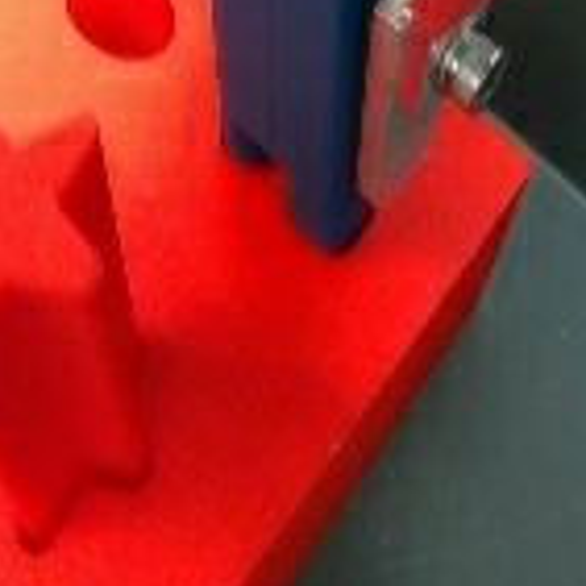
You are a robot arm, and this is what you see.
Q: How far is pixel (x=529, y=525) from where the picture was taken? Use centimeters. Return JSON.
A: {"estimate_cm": 18.1}
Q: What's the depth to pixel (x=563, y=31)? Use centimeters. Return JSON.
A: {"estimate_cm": 21.3}
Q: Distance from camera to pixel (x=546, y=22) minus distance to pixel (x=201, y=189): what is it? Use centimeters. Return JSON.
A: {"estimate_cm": 5.9}
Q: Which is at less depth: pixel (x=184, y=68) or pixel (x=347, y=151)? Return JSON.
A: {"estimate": "pixel (x=347, y=151)"}
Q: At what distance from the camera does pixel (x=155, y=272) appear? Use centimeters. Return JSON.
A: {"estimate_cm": 14.8}
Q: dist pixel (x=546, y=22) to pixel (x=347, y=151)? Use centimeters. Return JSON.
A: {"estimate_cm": 12.1}
